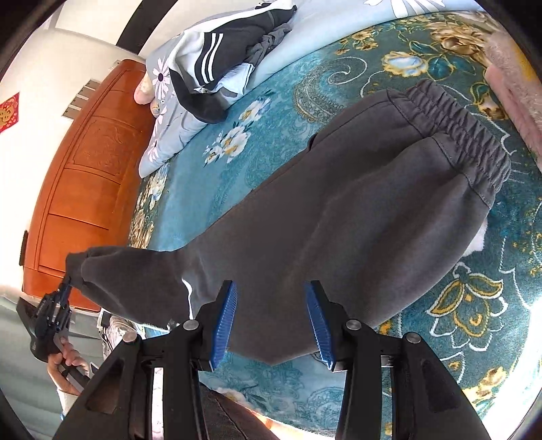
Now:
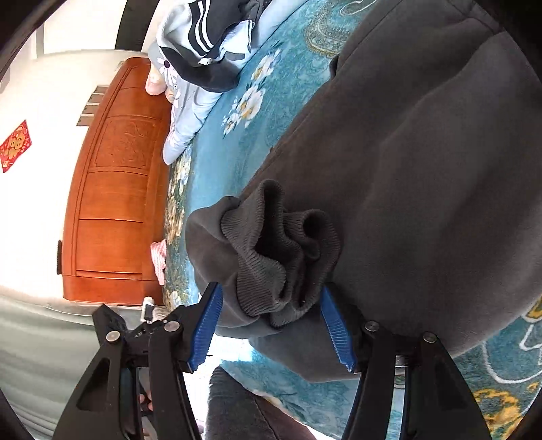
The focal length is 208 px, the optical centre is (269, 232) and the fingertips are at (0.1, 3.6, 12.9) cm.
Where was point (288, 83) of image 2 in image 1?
[272, 135]
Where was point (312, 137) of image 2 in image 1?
[287, 191]
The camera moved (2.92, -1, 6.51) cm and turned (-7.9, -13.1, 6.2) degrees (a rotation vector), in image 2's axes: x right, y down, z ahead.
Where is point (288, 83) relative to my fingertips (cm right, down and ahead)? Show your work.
Same point in image 1: (272, 135)
Lens distortion: too large to triangulate
Depth by eye ≈ 22.8 cm
Right of the camera ≈ 2.6 cm
Down from the camera ≈ -20.2 cm
Offset = (right, down, depth) - fingertips = (2.6, -20.2, 22.8) - (0.1, 3.6, 12.9) = (2.5, -23.8, 9.9) cm
Between the fingers? no
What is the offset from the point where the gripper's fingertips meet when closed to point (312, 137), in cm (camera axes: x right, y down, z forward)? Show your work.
Same point in image 1: (287, 191)
Lens distortion: too large to triangulate
Depth by eye ≈ 13.4 cm
Right of the camera ≈ 3.1 cm
Down from the camera ≈ -6.7 cm
Offset = (right, down, depth) - fingertips = (3.1, -6.7, 13.4) - (0.1, 3.6, 12.9) = (3.0, -10.3, 0.5) cm
Between the fingers? no
